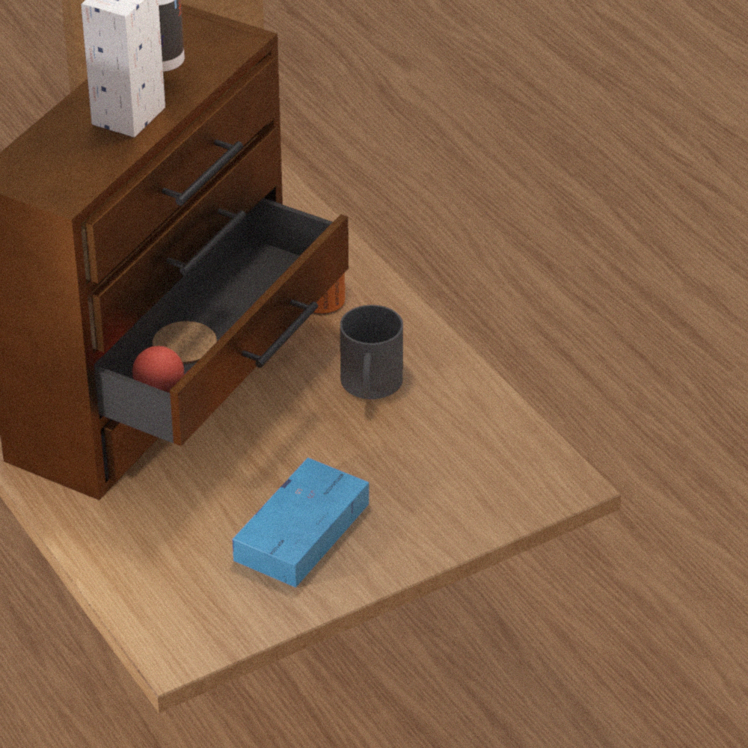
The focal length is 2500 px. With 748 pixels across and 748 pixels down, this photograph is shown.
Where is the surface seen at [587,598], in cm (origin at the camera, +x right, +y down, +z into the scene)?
(35.0, 36.7, 409.2)

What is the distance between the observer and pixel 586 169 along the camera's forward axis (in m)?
5.01

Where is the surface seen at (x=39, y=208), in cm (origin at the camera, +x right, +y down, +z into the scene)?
(-40.4, -20.0, 301.8)

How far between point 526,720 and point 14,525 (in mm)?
953

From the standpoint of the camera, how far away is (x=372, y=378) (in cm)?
342.7

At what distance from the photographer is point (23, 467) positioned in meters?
3.34

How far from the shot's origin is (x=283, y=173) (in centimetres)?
386.2

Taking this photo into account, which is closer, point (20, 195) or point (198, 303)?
point (20, 195)

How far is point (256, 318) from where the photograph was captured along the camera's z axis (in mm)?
3258

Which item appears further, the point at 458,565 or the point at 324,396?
the point at 324,396

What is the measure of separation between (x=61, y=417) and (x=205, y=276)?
0.33 m

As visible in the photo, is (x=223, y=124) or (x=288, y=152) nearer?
(x=223, y=124)

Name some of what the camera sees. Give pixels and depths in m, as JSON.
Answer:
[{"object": "coaster", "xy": [186, 339], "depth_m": 3.339}, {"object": "box", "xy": [301, 522], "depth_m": 3.205}]

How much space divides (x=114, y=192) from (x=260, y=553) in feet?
1.65

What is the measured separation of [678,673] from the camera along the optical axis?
3.96m

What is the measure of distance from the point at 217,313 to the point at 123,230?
32.5 centimetres

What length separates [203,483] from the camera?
332.1cm

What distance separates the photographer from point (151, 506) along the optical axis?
3.29 m
